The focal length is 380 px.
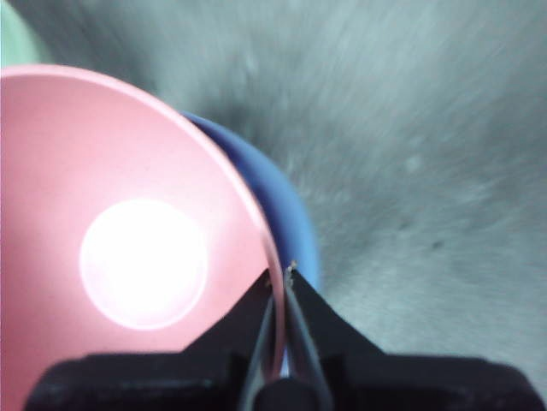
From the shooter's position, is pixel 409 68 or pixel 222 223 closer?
pixel 222 223

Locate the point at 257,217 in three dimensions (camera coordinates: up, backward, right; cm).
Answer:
(-0.4, -10.7, -0.6)

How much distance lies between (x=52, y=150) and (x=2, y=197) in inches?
1.08

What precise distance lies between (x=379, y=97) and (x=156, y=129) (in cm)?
16.7

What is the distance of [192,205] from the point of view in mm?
168

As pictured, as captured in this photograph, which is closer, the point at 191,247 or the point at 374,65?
the point at 191,247

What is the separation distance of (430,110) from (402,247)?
9.2 cm

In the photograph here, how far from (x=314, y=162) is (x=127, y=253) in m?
0.133

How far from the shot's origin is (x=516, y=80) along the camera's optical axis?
9.98 inches

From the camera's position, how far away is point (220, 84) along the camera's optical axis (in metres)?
0.263

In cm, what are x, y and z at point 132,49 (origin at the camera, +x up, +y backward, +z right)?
(10.6, -26.5, -10.1)

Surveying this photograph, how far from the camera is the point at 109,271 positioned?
0.179m

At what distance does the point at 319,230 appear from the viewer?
0.843ft

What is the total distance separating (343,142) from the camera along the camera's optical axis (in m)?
0.258

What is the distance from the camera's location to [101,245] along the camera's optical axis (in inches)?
6.97

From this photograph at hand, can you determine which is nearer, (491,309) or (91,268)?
(91,268)

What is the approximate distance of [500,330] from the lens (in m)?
0.249

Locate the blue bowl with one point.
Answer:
(286,215)
